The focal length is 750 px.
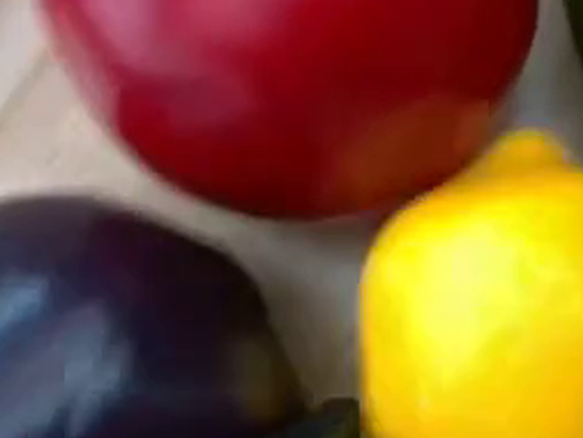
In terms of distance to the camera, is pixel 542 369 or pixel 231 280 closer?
pixel 542 369

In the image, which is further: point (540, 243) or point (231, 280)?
point (231, 280)

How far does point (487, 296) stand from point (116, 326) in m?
0.05

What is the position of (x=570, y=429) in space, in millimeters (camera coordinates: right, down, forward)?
(33, 25, 83)

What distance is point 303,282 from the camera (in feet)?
0.47

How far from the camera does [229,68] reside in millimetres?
95

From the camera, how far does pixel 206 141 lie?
0.10 metres

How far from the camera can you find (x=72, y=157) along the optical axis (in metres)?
0.16

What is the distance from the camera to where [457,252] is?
0.09 m

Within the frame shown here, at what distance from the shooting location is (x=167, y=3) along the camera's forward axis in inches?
3.74

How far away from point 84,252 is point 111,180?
0.05 m

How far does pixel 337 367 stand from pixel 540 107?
0.06m

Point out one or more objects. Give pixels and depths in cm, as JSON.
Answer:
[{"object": "red apple", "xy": [286, 28], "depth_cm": 9.4}, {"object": "yellow lemon", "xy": [526, 409], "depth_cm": 8.4}]

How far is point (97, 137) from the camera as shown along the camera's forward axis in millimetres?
159

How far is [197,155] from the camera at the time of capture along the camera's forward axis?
0.337 feet

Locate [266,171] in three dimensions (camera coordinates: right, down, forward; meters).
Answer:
(-0.003, -0.006, 0.103)
